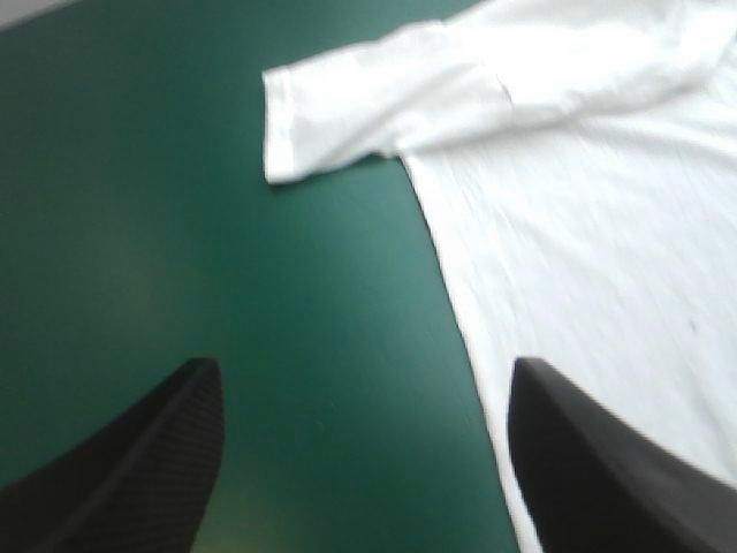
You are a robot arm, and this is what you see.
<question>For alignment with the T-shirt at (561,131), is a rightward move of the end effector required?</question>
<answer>yep</answer>
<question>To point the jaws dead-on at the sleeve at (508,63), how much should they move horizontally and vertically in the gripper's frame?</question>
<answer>11 cm to the right, then 5 cm up</answer>
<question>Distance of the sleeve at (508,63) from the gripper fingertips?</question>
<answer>36 cm</answer>
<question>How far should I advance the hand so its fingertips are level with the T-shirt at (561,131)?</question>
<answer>29 cm</answer>
